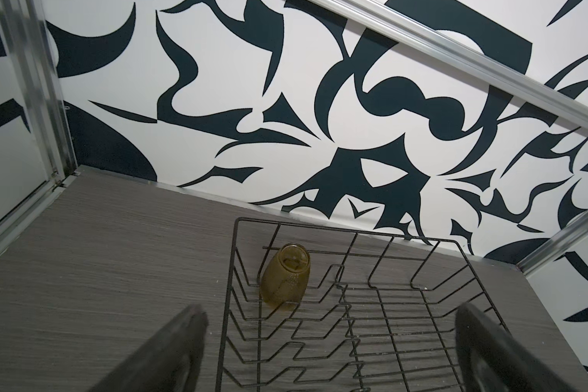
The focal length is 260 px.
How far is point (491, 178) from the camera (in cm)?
61.4
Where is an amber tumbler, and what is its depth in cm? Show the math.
Location: (285, 282)
Opposite edges: (265, 268), (306, 289)
Apparent size = sqrt((306 - 265)^2 + (289 - 268)^2) = 46 px
Real size ≈ 6.9 cm
Distance = focal length * real size / apparent size = 260 * 6.9 / 46 = 39.0 cm
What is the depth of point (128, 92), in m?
0.43
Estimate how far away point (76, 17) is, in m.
0.37
